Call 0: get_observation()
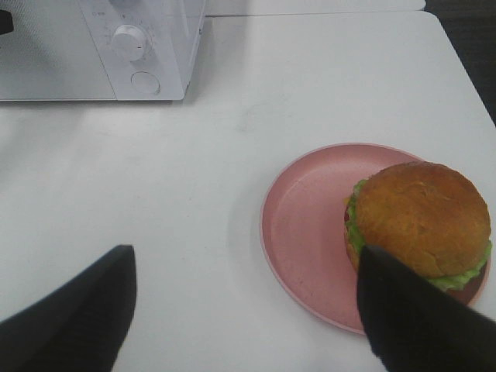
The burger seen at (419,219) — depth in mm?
295 mm
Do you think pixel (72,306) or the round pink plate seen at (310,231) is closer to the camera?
Pixel (72,306)
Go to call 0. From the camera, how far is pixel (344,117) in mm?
512 mm
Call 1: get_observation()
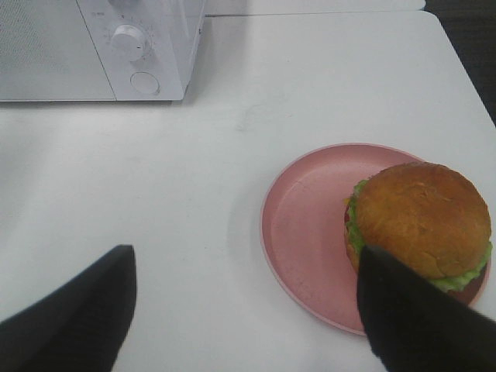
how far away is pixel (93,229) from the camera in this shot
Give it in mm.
416 mm
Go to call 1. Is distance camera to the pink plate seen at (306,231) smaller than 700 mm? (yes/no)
Yes
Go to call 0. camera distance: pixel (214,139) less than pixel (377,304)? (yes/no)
No
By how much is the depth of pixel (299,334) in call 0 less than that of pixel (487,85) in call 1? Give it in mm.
1313 mm
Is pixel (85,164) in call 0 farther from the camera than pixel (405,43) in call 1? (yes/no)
No
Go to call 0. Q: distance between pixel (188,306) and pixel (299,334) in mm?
102 mm
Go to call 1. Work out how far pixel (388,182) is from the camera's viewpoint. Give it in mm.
325 mm
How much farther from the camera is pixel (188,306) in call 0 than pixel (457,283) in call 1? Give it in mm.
53 mm
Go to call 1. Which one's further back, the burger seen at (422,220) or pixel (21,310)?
Pixel (21,310)
